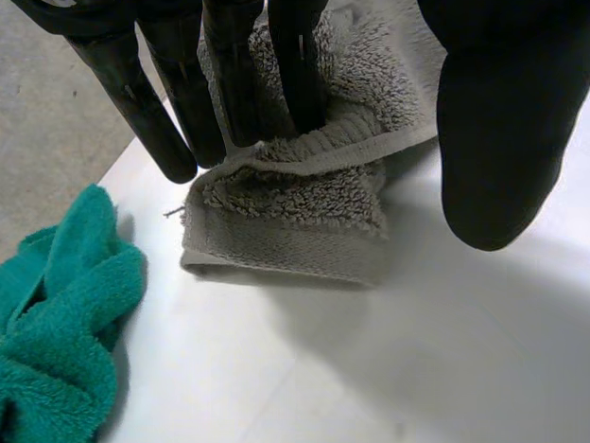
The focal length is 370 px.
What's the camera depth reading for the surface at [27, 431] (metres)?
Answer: 0.200 metres.
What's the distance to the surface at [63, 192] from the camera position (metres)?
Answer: 0.629 metres.
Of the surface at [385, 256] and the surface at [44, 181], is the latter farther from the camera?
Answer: Yes.
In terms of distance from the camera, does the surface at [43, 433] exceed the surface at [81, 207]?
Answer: No.
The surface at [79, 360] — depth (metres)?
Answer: 0.225 metres.
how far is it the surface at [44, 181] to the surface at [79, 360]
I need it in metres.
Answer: 0.497 metres.
